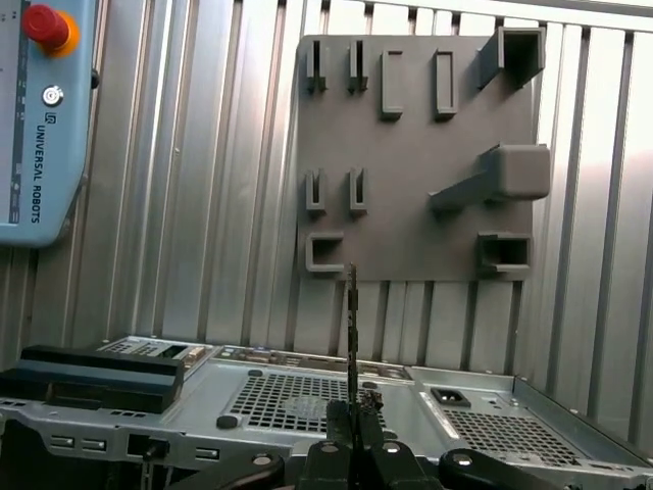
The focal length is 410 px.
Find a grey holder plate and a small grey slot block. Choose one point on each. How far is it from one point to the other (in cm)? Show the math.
Grey holder plate: pixel (400, 119), depth ≈ 35.4 cm
Small grey slot block: pixel (513, 51), depth ≈ 33.5 cm
Gap across the image ≈ 10.6 cm
Depth gap = 35.4 - 33.5 = 1.9 cm
Total distance = √(gap across the image² + depth gap²) = √(10.6² + 1.9²) = 10.8 cm
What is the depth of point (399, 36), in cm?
35.4
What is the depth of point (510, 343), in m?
0.360
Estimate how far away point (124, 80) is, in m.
0.359
